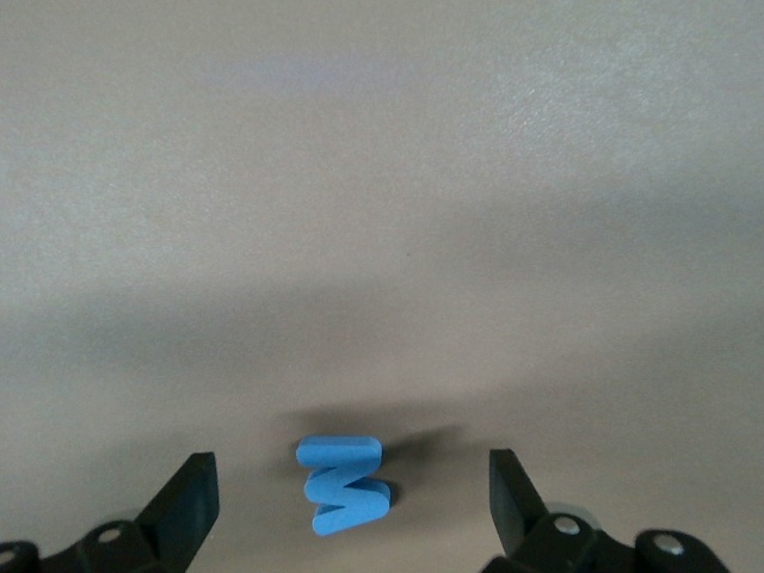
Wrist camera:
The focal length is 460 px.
1. Along the approach direction, how far must the gripper still advance to reach the blue foam letter in cm? Just the number.
1.1
2. Which way is the blue foam letter from the fingertips, left or right, and how far in cm? Just the number. Positive means right.
-0.1
3. Up or down in the image to point at the blue foam letter?
down
